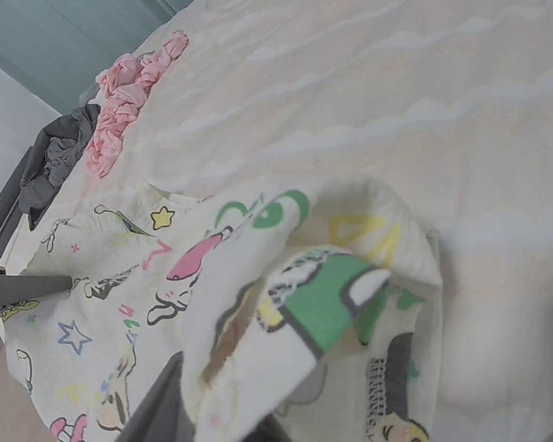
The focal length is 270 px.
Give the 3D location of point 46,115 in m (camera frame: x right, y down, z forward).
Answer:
(-2.007, -0.982, 1.740)

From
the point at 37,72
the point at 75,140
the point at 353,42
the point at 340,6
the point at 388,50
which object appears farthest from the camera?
the point at 37,72

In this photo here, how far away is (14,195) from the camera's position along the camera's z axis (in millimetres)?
1513

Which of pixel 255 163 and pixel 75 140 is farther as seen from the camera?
pixel 75 140

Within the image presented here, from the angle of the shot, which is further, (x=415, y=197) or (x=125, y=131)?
(x=125, y=131)

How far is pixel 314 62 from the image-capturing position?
0.747ft

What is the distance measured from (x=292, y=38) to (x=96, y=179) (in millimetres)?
381

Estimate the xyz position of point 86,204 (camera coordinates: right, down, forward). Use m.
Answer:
(-0.301, -0.026, 0.361)

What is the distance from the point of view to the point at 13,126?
4.903 ft

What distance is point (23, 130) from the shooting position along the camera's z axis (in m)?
1.577

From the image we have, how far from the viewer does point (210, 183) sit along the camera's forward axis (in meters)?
0.223

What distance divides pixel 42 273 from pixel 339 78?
0.939ft

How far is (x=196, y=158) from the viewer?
0.826 ft

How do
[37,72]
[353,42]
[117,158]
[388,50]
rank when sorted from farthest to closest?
1. [37,72]
2. [117,158]
3. [353,42]
4. [388,50]

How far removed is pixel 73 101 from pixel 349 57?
248.0 cm

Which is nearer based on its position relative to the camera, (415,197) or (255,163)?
(415,197)

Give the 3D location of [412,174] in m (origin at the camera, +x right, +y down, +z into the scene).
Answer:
(0.072, -0.023, 0.141)

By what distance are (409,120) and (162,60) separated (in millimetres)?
569

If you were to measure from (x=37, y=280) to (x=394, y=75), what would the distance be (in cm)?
29.9

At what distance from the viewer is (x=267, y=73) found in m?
0.256

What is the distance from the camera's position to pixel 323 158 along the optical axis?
0.176 meters

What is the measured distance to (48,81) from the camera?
1520mm

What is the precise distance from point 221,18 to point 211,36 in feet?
0.343
